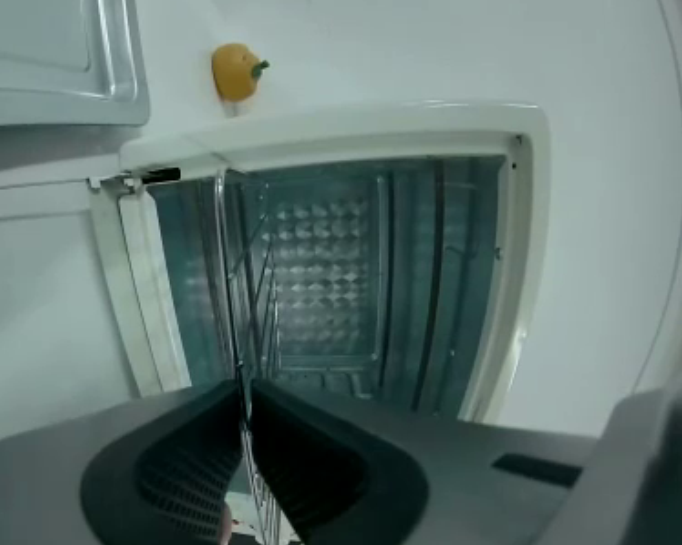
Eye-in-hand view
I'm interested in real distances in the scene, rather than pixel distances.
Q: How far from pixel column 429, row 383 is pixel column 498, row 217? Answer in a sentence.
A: Taking depth into account, pixel column 498, row 217 and pixel column 429, row 383 are 16.9 cm apart.
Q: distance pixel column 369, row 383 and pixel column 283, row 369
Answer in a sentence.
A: The Euclidean distance from pixel column 369, row 383 to pixel column 283, row 369 measures 14.0 cm.
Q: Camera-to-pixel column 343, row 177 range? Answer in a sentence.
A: The depth of pixel column 343, row 177 is 37.6 cm.
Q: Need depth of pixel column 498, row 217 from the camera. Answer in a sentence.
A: From where the picture was taken, pixel column 498, row 217 is about 16.4 cm away.
